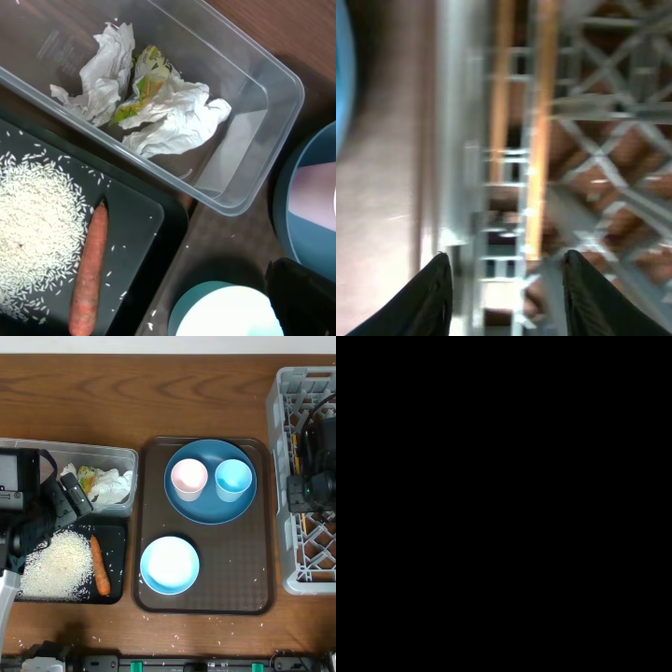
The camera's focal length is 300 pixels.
The picture puts the wrapper seen at column 144, row 84 at a depth of twenty-six centimetres.
Along the camera's viewing axis, the spot at pixel column 295, row 284 is nine centimetres out.
In this photo, of the spot at pixel column 308, row 211 and the spot at pixel column 61, row 87, the more distant one is the spot at pixel column 308, row 211.
